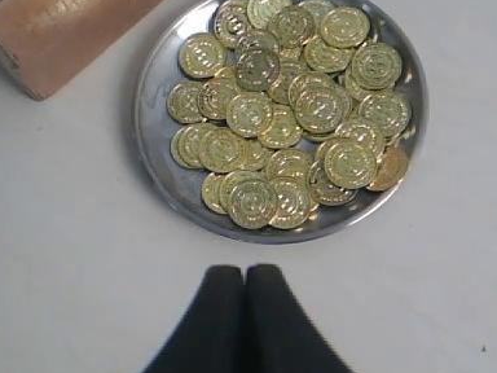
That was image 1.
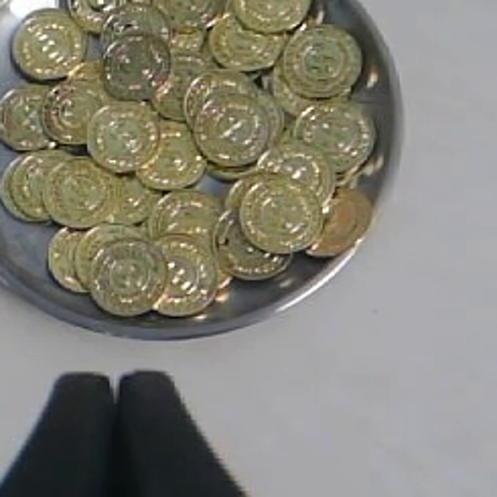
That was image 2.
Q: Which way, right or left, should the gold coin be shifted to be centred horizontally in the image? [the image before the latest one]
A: Left.
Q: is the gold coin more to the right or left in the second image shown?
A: Left.
